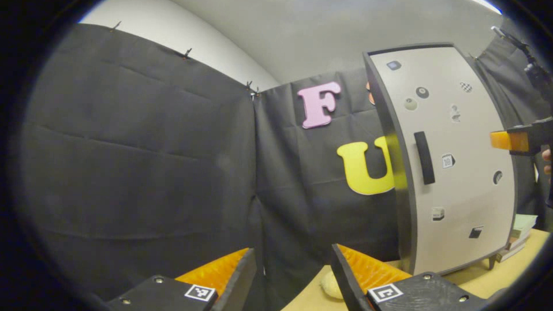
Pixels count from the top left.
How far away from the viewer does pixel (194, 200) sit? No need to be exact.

~77 centimeters

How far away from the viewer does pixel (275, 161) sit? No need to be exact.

~116 centimeters

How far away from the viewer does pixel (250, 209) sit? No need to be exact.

~106 centimeters

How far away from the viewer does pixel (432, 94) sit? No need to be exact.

~41 centimeters

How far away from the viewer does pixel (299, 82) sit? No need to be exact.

~129 centimeters

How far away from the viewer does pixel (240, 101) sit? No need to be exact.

~130 centimeters

